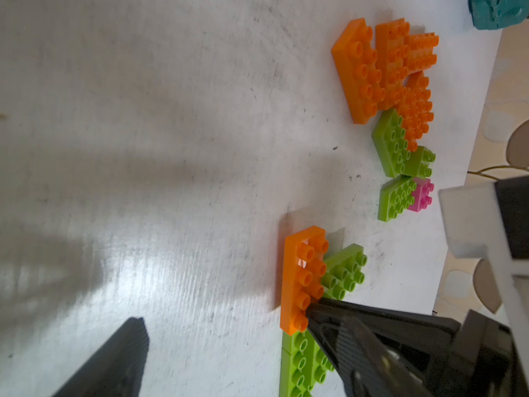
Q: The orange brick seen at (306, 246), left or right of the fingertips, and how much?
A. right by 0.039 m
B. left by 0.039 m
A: A
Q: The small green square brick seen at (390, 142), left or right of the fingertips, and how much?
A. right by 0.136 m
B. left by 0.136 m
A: A
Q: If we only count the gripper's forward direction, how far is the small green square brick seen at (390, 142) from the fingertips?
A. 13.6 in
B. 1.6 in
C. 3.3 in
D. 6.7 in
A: D
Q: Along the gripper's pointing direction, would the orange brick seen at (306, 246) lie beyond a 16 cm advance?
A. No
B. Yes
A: A
